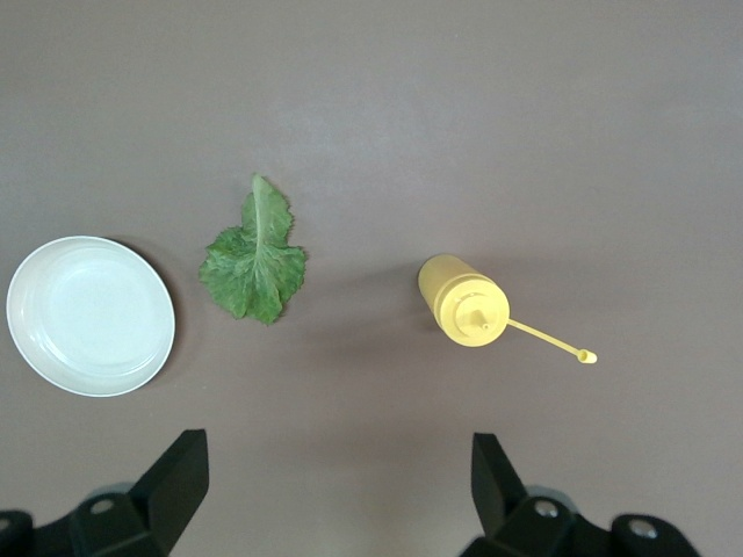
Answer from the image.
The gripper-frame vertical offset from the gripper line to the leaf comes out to 27 millimetres up.
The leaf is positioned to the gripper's left.
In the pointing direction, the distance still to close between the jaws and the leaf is 374 millimetres.
